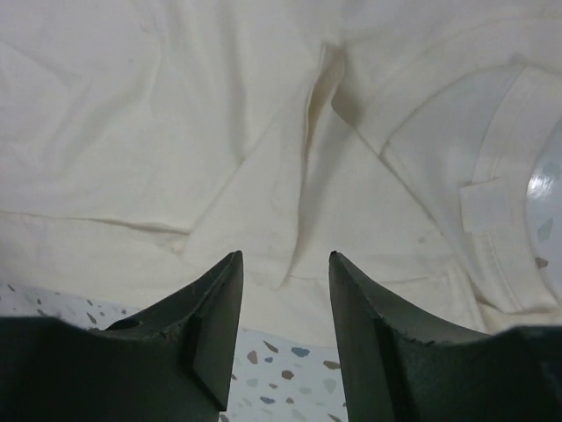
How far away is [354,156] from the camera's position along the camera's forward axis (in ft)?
0.718

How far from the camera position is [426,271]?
0.781ft

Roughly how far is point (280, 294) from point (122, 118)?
0.193m

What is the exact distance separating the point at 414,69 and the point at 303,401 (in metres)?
0.330

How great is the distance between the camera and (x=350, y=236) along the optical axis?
0.809ft

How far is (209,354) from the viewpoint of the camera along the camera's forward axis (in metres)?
0.084

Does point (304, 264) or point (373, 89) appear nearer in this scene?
point (373, 89)

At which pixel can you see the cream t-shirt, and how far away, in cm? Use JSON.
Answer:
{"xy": [219, 132], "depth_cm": 24.5}

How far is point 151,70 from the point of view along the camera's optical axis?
0.243 meters

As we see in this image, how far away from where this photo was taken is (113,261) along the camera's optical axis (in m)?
0.366

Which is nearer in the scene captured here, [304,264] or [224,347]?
[224,347]

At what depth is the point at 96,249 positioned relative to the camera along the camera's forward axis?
367 millimetres

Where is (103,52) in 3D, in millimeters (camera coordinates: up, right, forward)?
(120, -135, 250)

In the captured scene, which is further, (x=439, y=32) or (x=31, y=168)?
(x=31, y=168)

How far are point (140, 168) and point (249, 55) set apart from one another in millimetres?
139

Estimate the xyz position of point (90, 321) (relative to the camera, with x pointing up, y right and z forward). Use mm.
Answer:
(-137, -260, 449)

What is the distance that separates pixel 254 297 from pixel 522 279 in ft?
0.676

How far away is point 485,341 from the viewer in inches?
1.45
